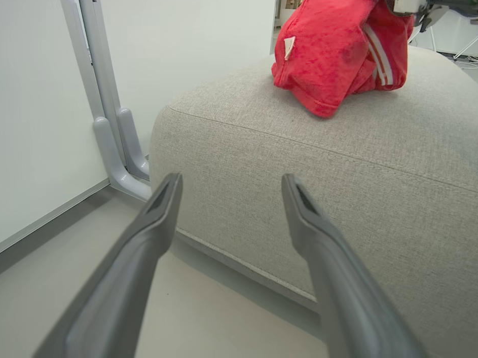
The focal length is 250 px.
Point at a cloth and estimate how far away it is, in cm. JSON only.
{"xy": [340, 50], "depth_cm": 26.4}
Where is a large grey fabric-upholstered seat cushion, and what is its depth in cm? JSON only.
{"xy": [421, 171], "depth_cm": 24.1}
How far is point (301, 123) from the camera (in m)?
0.302
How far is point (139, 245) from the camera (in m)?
0.070
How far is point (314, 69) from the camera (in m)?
0.281
